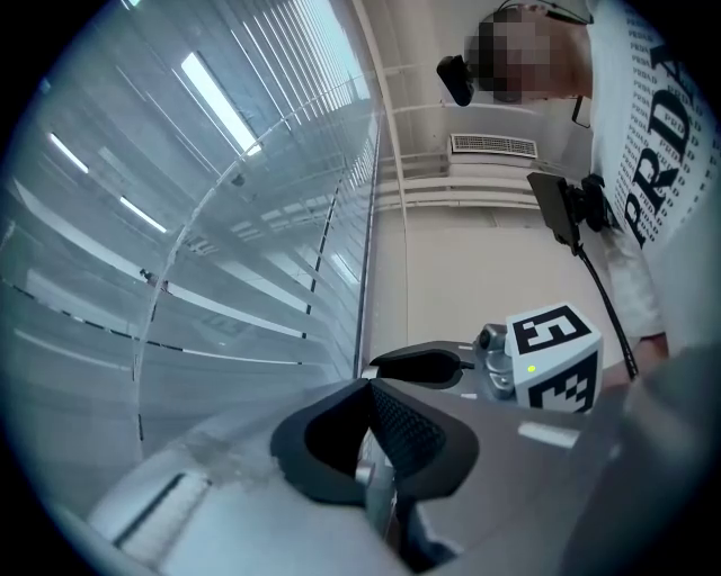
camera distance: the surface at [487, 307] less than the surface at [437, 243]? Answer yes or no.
Yes
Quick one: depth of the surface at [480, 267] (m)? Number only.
1.49
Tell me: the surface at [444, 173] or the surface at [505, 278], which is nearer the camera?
surface at [505, 278]
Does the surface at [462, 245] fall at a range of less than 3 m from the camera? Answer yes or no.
Yes
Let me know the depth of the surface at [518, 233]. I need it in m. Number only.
1.53
